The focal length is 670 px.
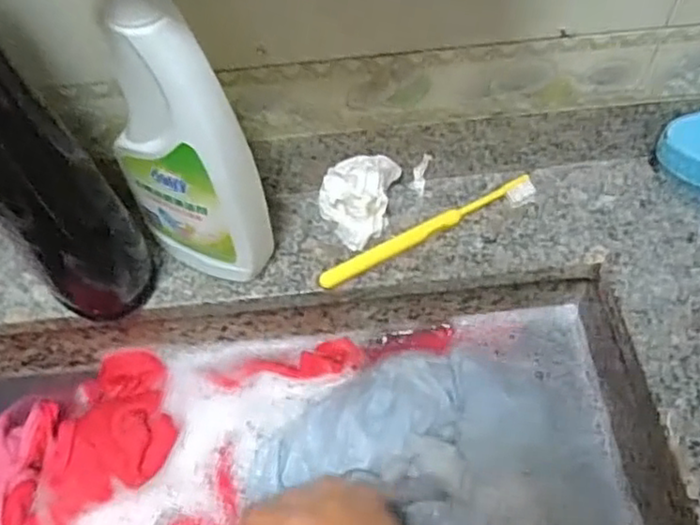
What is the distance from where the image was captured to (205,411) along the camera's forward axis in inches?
20.27

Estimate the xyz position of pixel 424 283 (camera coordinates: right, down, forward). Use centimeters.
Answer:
(5.3, 1.5, 47.8)

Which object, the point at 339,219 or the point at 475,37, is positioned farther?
the point at 339,219

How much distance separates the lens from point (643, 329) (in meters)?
0.448

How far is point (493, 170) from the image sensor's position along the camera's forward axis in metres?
0.521

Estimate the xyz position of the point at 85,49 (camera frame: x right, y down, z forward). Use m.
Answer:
(-0.156, -0.126, 0.400)

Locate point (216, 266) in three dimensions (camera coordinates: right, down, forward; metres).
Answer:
(-0.093, 0.003, 0.469)

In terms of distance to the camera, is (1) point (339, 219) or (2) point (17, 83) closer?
(2) point (17, 83)

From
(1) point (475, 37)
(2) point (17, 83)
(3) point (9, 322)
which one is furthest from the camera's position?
(3) point (9, 322)

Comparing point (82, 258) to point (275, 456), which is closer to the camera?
point (82, 258)

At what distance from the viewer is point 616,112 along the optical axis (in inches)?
19.08

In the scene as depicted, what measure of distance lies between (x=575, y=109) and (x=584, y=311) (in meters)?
0.163

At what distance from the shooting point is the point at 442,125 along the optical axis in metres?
0.477

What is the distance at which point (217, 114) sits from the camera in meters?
0.367

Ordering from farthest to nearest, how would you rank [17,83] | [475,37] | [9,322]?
[9,322] → [475,37] → [17,83]

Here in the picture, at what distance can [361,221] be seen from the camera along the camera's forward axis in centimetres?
48.5

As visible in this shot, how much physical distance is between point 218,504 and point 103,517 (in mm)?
80

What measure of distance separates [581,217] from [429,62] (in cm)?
16.8

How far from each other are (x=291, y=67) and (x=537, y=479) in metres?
0.329

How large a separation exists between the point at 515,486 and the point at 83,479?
0.307m

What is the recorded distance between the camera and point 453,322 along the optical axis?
1.800 feet

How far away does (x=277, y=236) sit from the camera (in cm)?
49.9

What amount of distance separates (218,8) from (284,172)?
0.149m
